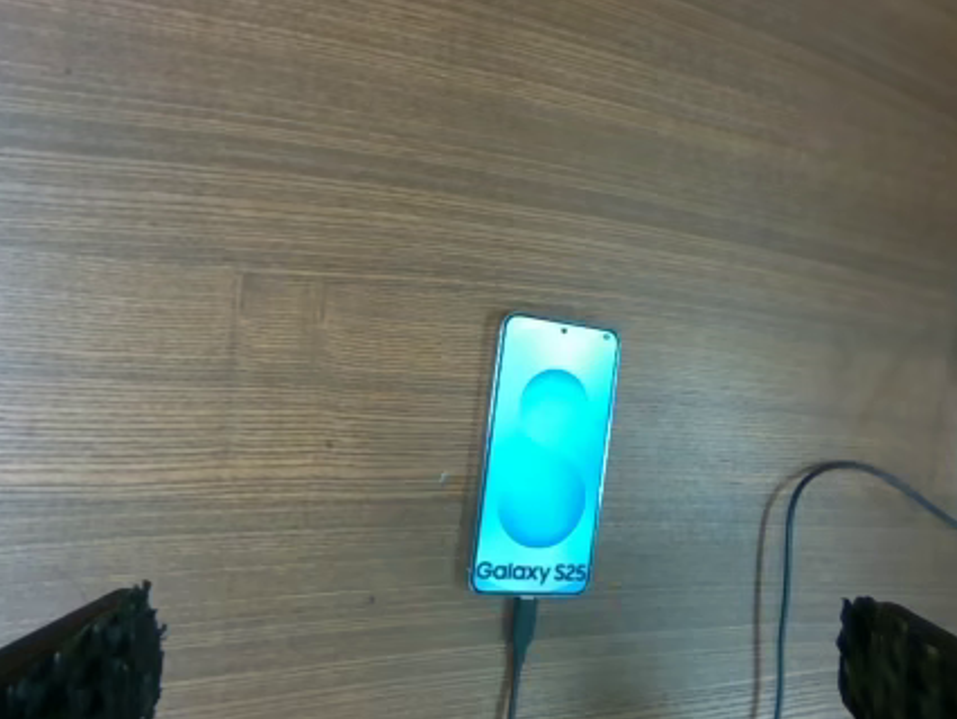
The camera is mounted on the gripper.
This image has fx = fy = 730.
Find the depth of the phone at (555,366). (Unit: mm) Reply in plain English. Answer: The estimated depth of the phone at (555,366) from the camera is 388 mm.
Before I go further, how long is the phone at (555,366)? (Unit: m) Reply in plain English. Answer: The true length of the phone at (555,366), not its pixel size, is 0.144 m.
